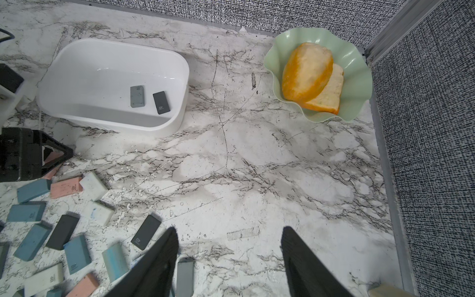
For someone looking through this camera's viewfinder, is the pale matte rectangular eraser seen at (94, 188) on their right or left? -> Left
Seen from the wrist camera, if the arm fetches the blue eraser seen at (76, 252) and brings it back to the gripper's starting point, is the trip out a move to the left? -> Yes
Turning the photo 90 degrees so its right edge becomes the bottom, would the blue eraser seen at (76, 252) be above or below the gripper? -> Above
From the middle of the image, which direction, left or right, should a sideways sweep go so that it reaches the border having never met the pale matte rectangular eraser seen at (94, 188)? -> Right
